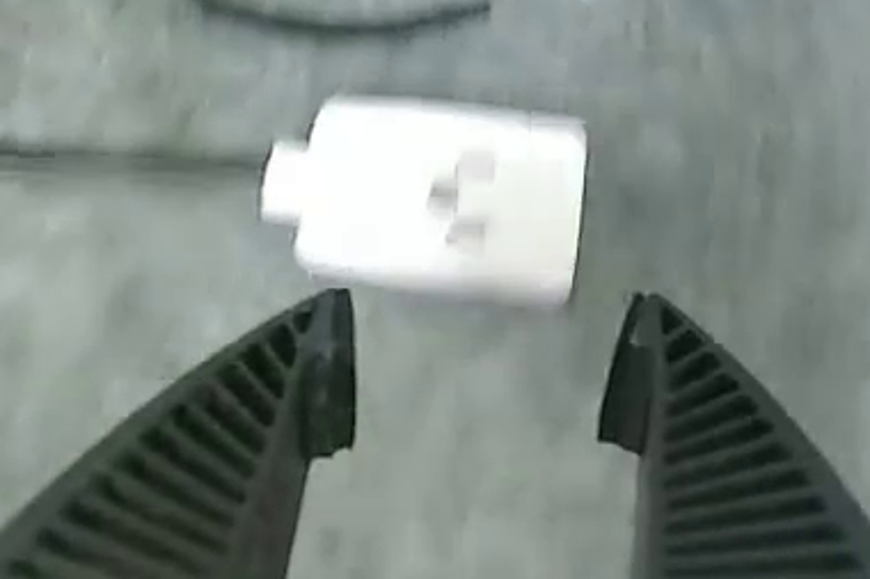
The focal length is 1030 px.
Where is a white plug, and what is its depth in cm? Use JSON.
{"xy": [408, 193], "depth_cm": 18.6}
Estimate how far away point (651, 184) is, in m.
0.214
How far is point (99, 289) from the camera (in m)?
0.193
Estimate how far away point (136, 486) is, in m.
0.093
